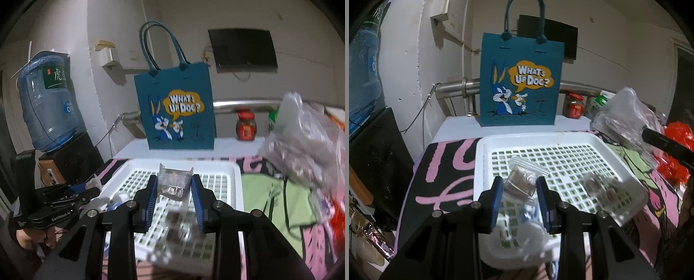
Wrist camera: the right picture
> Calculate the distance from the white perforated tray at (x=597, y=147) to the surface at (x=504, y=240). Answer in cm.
32.0 centimeters
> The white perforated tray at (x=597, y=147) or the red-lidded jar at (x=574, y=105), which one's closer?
the white perforated tray
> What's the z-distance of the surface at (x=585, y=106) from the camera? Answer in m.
0.596 meters
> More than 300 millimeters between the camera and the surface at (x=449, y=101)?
yes
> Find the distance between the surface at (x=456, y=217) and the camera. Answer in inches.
2.6 inches
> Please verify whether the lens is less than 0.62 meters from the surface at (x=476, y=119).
yes
